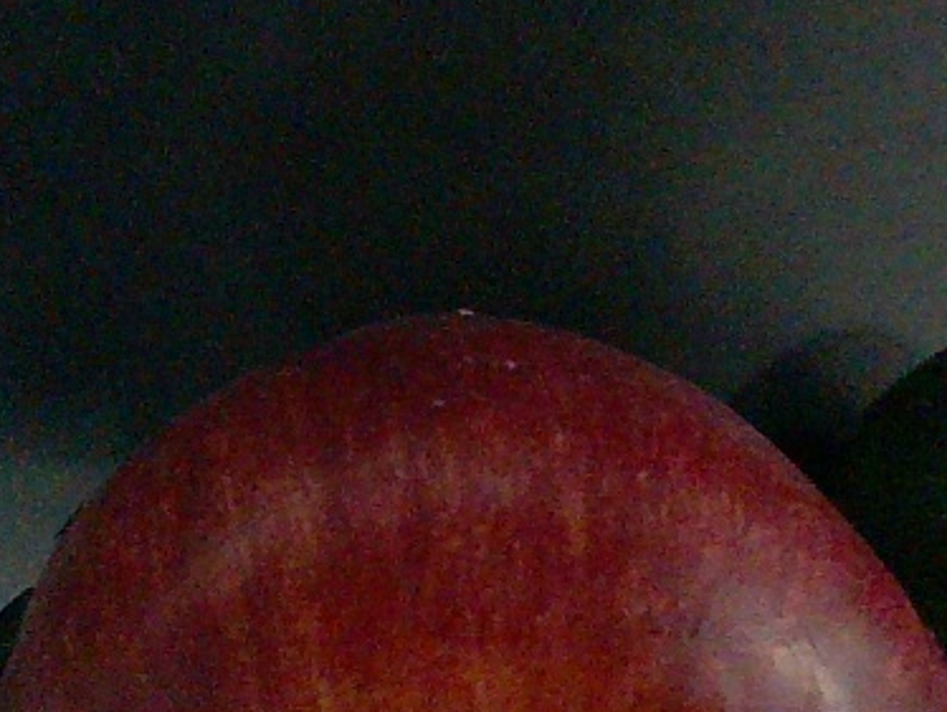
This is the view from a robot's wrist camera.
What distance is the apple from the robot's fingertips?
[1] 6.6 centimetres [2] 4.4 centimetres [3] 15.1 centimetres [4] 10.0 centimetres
2
